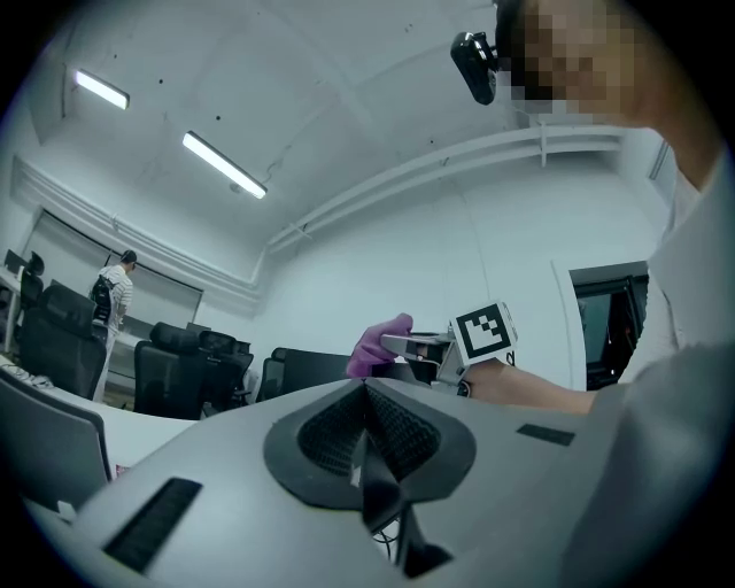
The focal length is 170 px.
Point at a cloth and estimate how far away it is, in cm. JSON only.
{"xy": [369, 354], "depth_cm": 29.2}
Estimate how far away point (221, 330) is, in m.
2.53
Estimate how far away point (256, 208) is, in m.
2.63
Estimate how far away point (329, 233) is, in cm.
267.0
